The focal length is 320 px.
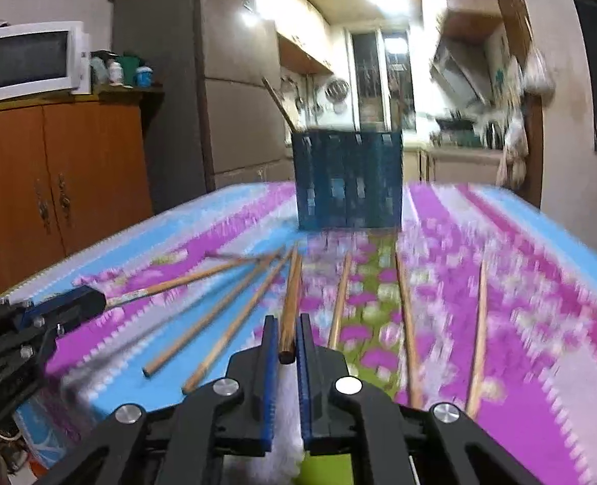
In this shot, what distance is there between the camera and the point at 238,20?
102.8 centimetres

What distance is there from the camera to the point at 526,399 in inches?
4.93

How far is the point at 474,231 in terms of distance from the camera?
394mm

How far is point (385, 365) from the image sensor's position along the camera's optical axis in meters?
0.174

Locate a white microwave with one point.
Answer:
[30,61]

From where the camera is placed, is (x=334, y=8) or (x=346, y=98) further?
(x=346, y=98)

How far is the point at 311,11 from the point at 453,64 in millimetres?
1465

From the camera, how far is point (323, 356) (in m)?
0.093

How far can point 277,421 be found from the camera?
0.141 meters

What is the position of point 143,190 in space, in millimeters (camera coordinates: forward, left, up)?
(1044, 566, 193)

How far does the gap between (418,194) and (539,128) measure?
3.693 ft

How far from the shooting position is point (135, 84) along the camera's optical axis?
92.1cm

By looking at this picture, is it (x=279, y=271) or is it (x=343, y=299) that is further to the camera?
(x=279, y=271)

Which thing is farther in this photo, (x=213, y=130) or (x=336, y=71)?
(x=336, y=71)

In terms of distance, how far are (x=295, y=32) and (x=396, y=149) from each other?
2350 mm

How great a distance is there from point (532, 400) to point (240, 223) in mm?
456

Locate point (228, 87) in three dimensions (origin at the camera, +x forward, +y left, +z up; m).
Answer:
(1.043, 0.253, 0.575)

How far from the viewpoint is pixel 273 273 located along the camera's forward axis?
0.306 m

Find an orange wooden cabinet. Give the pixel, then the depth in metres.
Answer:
(30, 184), 0.616 metres

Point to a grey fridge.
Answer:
(204,66)
